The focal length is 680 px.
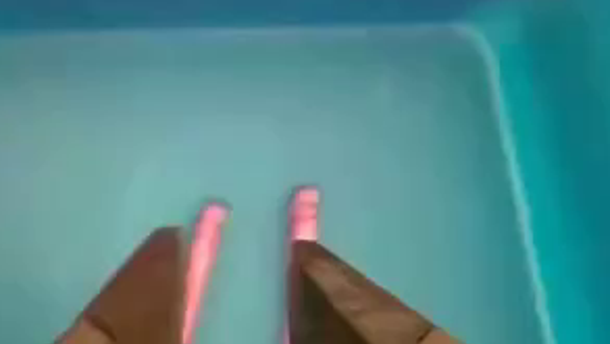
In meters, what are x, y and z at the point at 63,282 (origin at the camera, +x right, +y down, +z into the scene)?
(-0.087, 0.040, 0.234)

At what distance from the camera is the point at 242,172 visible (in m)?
0.268

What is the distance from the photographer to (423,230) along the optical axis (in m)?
0.287

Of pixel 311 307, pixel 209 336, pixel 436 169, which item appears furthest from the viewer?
pixel 436 169

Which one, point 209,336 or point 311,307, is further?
point 209,336

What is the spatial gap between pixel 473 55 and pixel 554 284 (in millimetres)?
102

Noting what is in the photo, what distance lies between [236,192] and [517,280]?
0.392ft

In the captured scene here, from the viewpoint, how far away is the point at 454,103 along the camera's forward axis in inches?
12.08

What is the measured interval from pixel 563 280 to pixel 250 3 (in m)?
0.163

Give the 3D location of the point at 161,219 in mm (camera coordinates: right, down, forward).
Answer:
(-55, 18, 252)

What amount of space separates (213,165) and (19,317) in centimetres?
9.2

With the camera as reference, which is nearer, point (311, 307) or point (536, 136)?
point (311, 307)

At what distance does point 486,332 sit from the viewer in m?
0.283

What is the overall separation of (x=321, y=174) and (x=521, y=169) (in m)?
0.084

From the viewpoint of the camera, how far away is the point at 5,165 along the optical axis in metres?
0.236

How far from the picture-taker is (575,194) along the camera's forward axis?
0.911 feet

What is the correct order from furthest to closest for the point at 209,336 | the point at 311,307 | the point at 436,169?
the point at 436,169 > the point at 209,336 > the point at 311,307

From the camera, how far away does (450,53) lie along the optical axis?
1.024ft

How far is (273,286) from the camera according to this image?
10.27 inches

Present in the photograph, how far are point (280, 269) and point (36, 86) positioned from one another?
0.118 metres

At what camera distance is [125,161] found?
0.253m

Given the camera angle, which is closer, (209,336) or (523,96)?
(209,336)

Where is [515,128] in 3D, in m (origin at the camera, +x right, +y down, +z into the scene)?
(0.085, -0.019, 0.303)
